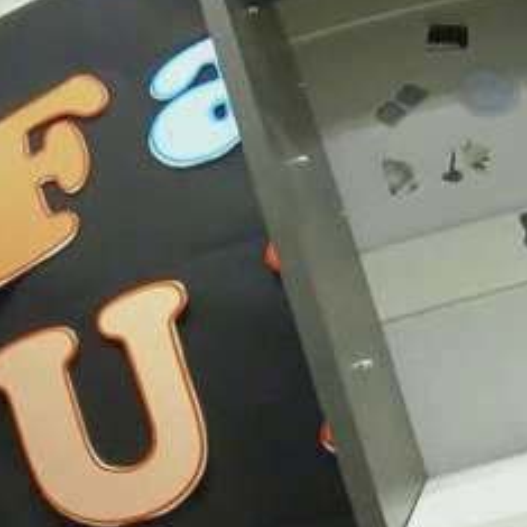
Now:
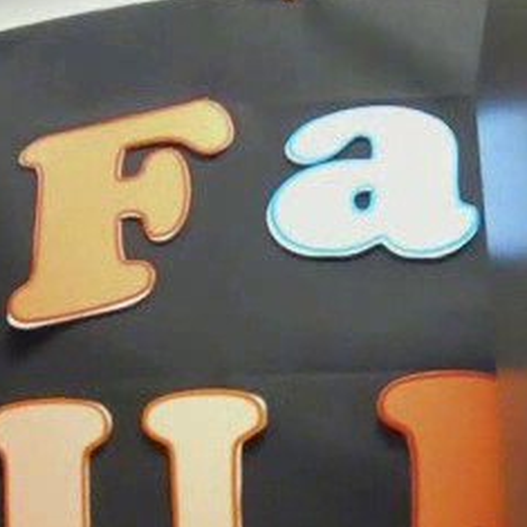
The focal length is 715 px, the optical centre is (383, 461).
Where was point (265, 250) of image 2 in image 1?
[156, 172]
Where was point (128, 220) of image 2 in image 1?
[46, 184]
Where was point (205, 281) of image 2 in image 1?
[116, 210]
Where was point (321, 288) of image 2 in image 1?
[204, 186]
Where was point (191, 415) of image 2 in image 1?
[131, 311]
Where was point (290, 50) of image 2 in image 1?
[132, 15]
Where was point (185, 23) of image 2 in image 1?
[43, 19]
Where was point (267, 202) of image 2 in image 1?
[148, 136]
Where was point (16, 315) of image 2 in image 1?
out of view
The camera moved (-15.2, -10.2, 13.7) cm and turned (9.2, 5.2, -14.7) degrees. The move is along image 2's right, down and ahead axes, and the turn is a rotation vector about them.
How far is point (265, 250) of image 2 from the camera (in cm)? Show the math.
Match in image 1: (156, 172)
Lens distortion: too large to triangulate
Depth by eye ≈ 74.4 cm
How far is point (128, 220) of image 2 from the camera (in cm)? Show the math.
Match in image 1: (46, 184)
Lens distortion: too large to triangulate
Depth by eye ≈ 75.8 cm
